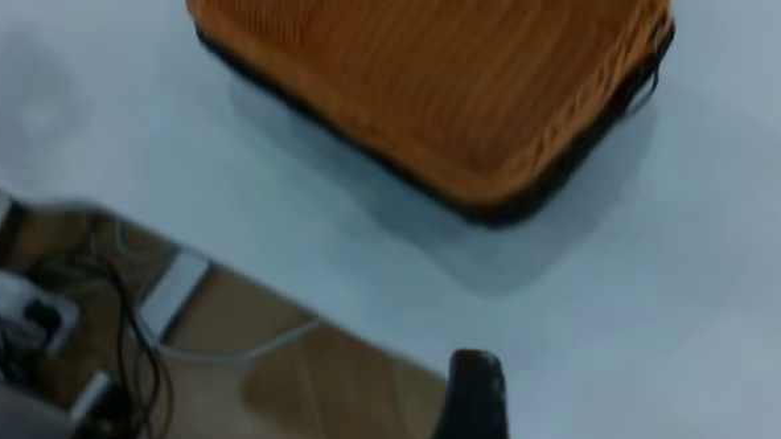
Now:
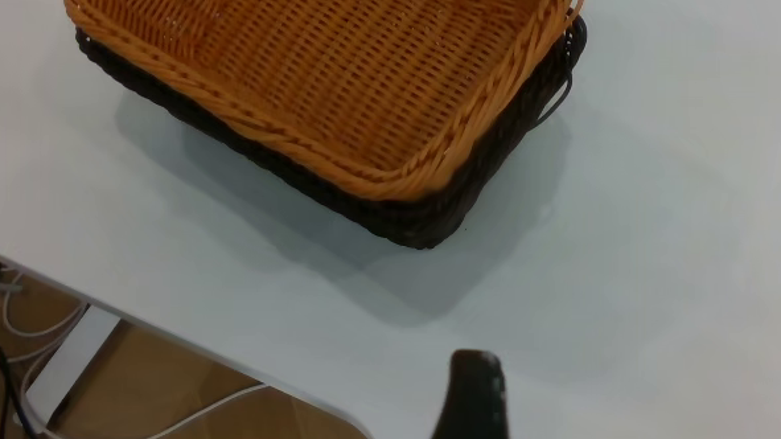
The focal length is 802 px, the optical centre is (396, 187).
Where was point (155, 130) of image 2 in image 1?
[264, 108]
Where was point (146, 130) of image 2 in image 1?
[256, 108]
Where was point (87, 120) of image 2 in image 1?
[204, 98]
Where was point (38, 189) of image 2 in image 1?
[165, 163]
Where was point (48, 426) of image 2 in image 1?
[160, 340]
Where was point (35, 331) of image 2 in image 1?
[144, 254]
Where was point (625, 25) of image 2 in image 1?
[713, 5]
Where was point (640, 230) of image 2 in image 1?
[715, 215]
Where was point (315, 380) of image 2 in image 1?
[409, 345]
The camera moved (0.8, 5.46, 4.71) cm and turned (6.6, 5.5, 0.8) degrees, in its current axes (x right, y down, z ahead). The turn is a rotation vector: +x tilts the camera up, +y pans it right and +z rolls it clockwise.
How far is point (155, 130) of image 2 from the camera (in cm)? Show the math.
Same point in image 1: (264, 108)
Lens distortion: small
Without the rotation = (264, 108) rotated by (-6.6, -5.5, -0.8) degrees = (184, 202)
Parallax in y = 202 - 130 = 72 px
Pixels from centre = 202 - 187 = 15 px
Depth = (focal length * move down - pixels from centre * move ahead) / parallax = (802 * 5.46 - 15 * 4.71) / 72 = (4378.92 - 70.65) / 72 = 4308.27 / 72 = 59.8 cm
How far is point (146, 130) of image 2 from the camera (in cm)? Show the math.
Same point in image 1: (256, 108)
Lens distortion: small
Without the rotation = (256, 108) rotated by (-6.6, -5.5, -0.8) degrees = (175, 203)
Parallax in y = 203 - 130 = 73 px
Pixels from centre = 203 - 187 = 16 px
Depth = (focal length * move down - pixels from centre * move ahead) / parallax = (802 * 5.46 - 16 * 4.71) / 73 = (4378.92 - 75.36) / 73 = 4303.56 / 73 = 59.0 cm
